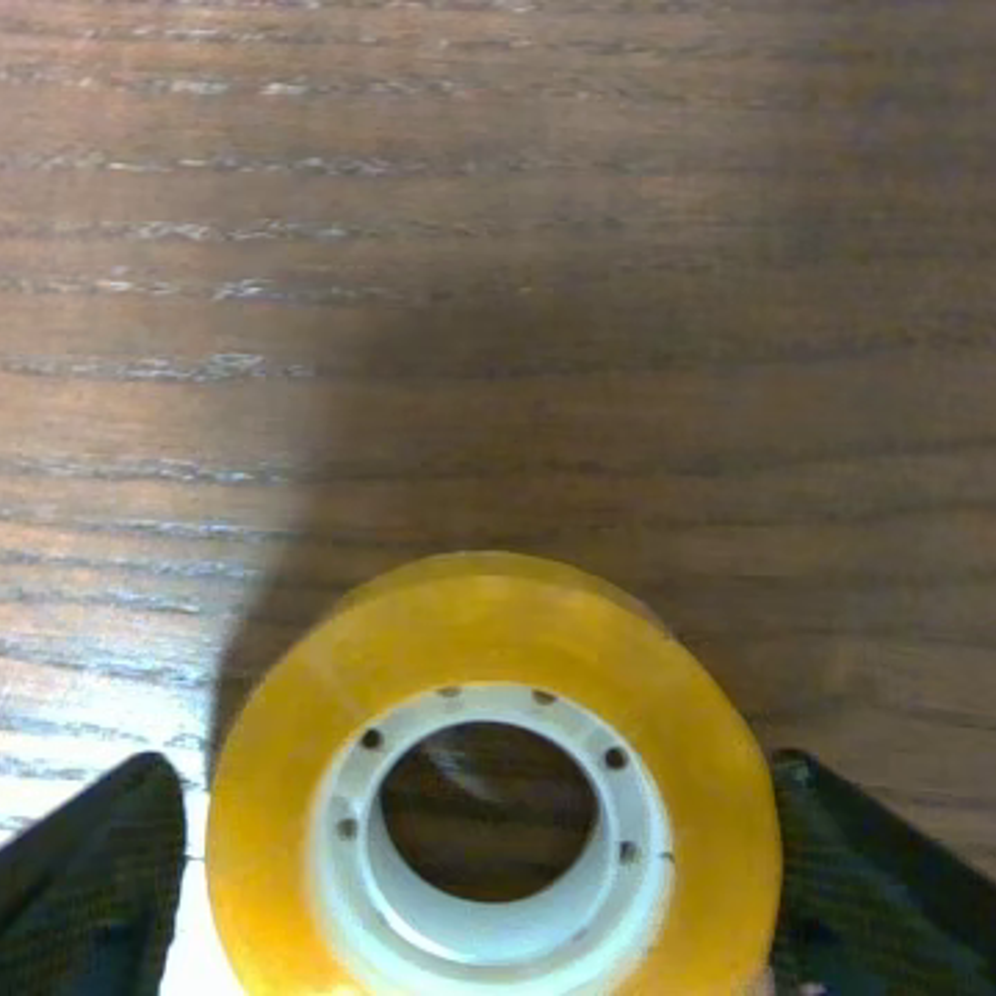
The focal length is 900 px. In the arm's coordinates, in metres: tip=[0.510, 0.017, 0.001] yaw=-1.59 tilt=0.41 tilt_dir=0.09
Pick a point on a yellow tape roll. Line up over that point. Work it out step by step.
Yellow tape roll: at (474, 621)
Where the gripper would land: (458, 791)
Gap right in the picture ≈ 0.003 m
Gap up in the picture ≈ 0.023 m
Picture right, in the arm's axes = (cos(yaw), sin(yaw)) = (cos(-1.59), sin(-1.59)) = (-0.019, -1.000)
Picture up, in the arm's axes = (-sin(yaw), cos(yaw)) = (1.000, -0.019)
Move = gap right × picture right + gap up × picture up = 0.003 × (-0.019, -1.000) + 0.023 × (1.000, -0.019) = (0.023, -0.003) m
New position = tip + move = (0.510, 0.017) + (0.023, -0.003) = (0.533, 0.014) m
Distance to move = √(0.023² + (-0.003)²) = 0.023 m
Lined up before the move (within 0.02 m)? 0.023 ≥ 0.02, so no
